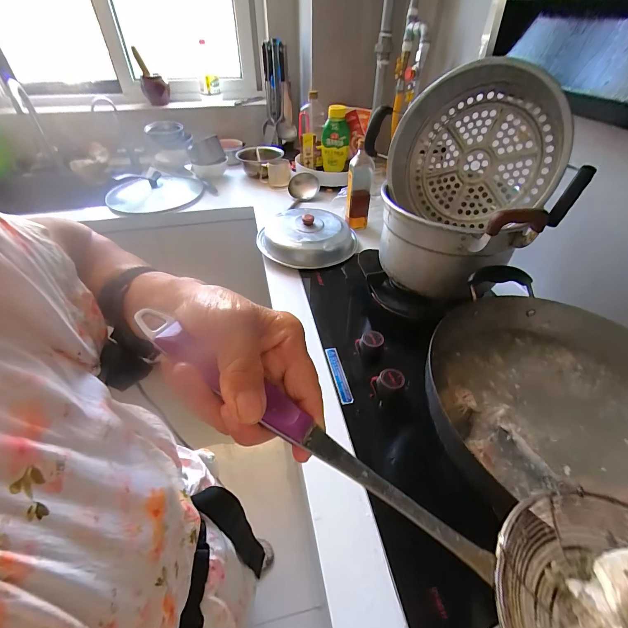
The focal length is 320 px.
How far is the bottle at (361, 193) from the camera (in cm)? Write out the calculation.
Endpoints: (363, 148), (352, 229)
True span ≈ 23.8 cm
Span in pixels = √((363 − 352)² + (229 − 148)²) = 82 px
Depth = focal length × true span / span in pixels = 320 × 23.8 / 82 = 92.9 cm
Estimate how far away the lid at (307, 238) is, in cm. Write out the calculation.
Endpoints: (256, 240), (357, 240)
True span ≈ 27.3 cm
Span in pixels = 357 − 256 = 101 px
Depth = focal length × true span / span in pixels = 320 × 27.3 / 101 = 86.5 cm
